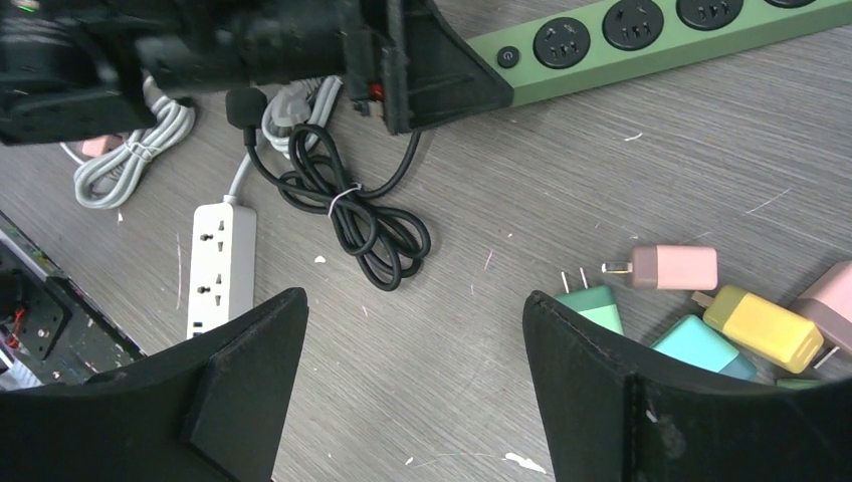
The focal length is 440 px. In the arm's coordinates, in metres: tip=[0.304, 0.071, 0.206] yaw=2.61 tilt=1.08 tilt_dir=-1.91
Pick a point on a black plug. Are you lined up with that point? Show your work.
Black plug: at (246, 99)
Spot straight below the gripper: (501, 312)
Error right in the image ≈ -0.223 m
Error up in the image ≈ 0.195 m
Image right, in the arm's axes = (cos(yaw), sin(yaw)) = (cos(2.61), sin(2.61)) = (-0.862, 0.507)
Image up, in the arm's axes = (-sin(yaw), cos(yaw)) = (-0.507, -0.862)
Move = error right × image right + error up × image up = -0.223 × (-0.862, 0.507) + 0.195 × (-0.507, -0.862) = (0.093, -0.281) m
Goal = tip + move = (0.304, 0.071) + (0.093, -0.281) = (0.397, -0.210) m
Length of the move = √(0.093² + (-0.281)²) = 0.296 m
Lined up (within 0.02 m)? 0.296 ≥ 0.02, so no
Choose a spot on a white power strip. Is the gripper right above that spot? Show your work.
White power strip: at (226, 221)
Spot straight below the gripper: (501, 312)
Error right in the image ≈ -0.244 m
Error up in the image ≈ 0.083 m
Image right, in the arm's axes = (cos(yaw), sin(yaw)) = (cos(2.61), sin(2.61)) = (-0.862, 0.507)
Image up, in the arm's axes = (-sin(yaw), cos(yaw)) = (-0.507, -0.862)
Move = error right × image right + error up × image up = -0.244 × (-0.862, 0.507) + 0.083 × (-0.507, -0.862) = (0.168, -0.195) m
Goal = tip + move = (0.304, 0.071) + (0.168, -0.195) = (0.472, -0.124) m
Length of the move = √(0.168² + (-0.195)²) = 0.257 m
Lined up (within 0.02 m)? 0.257 ≥ 0.02, so no
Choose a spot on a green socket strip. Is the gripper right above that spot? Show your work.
Green socket strip: at (768, 24)
Spot straight below the gripper: (501, 312)
Error right in the image ≈ 0.174 m
Error up in the image ≈ 0.170 m
Image right, in the arm's axes = (cos(yaw), sin(yaw)) = (cos(2.61), sin(2.61)) = (-0.862, 0.507)
Image up, in the arm's axes = (-sin(yaw), cos(yaw)) = (-0.507, -0.862)
Move = error right × image right + error up × image up = 0.174 × (-0.862, 0.507) + 0.170 × (-0.507, -0.862) = (-0.236, -0.058) m
Goal = tip + move = (0.304, 0.071) + (-0.236, -0.058) = (0.068, 0.013) m
Length of the move = √((-0.236)² + (-0.058)²) = 0.243 m
Lined up (within 0.02 m)? 0.243 ≥ 0.02, so no
